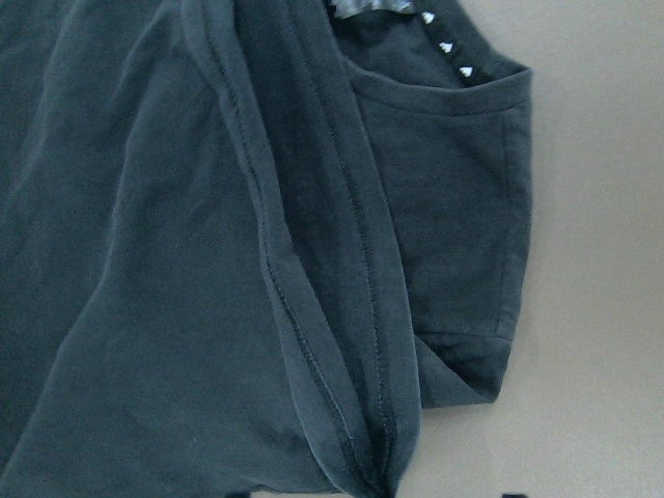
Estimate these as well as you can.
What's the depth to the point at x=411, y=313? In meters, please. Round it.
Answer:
0.27 m
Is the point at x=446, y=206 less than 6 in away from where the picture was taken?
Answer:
no
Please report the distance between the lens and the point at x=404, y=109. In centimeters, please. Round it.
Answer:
28 cm
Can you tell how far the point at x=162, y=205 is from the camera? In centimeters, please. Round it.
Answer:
30 cm
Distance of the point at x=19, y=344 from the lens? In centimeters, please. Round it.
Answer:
32 cm
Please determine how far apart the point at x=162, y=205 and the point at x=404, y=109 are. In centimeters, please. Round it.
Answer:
16 cm
